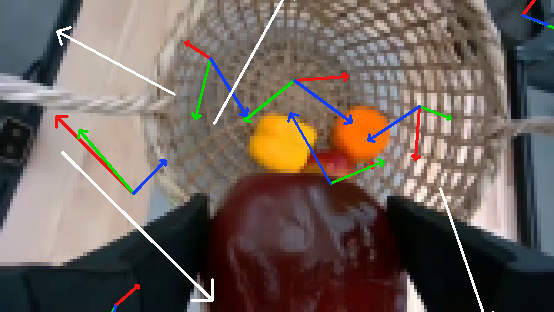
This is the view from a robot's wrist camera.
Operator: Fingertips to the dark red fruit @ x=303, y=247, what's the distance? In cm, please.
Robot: Right now, the dark red fruit @ x=303, y=247 is 2.7 cm from the gripper tips.
